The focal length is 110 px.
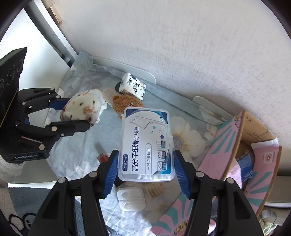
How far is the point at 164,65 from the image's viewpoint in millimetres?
193

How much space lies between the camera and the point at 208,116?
8.68 inches

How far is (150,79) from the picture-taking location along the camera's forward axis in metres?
0.25

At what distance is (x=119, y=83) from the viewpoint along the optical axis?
24.6 centimetres

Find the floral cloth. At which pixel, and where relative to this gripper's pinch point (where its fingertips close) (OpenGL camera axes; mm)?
[91,151], offset (-130, -29, -110)

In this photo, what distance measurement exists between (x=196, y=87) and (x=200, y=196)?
197mm

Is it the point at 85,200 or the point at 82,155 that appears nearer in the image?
the point at 85,200

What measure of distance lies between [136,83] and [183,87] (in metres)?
0.10

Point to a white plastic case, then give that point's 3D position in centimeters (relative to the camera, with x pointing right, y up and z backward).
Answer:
[131, 199], at (-2.8, -15.6, -19.1)

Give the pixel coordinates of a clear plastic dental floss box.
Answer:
(145, 143)

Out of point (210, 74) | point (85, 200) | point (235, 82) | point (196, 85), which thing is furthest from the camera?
point (196, 85)

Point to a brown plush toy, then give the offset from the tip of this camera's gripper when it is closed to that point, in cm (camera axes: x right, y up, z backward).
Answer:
(125,103), offset (-3.8, 7.5, -8.0)

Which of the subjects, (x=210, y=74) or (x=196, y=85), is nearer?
(x=210, y=74)

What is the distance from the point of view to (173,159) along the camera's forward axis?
111mm

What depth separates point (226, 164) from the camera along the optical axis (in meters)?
0.11

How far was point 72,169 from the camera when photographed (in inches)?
9.07

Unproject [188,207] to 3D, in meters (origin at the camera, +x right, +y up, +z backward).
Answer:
(0.073, -0.140, -0.135)

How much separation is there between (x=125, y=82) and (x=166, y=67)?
88mm

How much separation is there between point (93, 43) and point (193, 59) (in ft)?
0.84

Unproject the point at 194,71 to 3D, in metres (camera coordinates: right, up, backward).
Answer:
(0.086, 0.091, -0.162)

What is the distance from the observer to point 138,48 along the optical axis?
0.601ft
